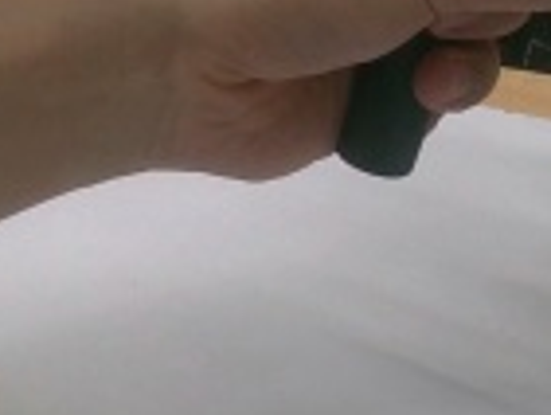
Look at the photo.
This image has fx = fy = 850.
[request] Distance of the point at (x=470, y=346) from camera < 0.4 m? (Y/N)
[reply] Y
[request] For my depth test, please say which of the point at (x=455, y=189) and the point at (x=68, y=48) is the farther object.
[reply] the point at (x=455, y=189)
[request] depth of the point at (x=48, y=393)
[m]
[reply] 0.290 m
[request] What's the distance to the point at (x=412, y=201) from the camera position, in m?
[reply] 0.379 m
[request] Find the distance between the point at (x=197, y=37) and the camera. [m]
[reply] 0.186 m
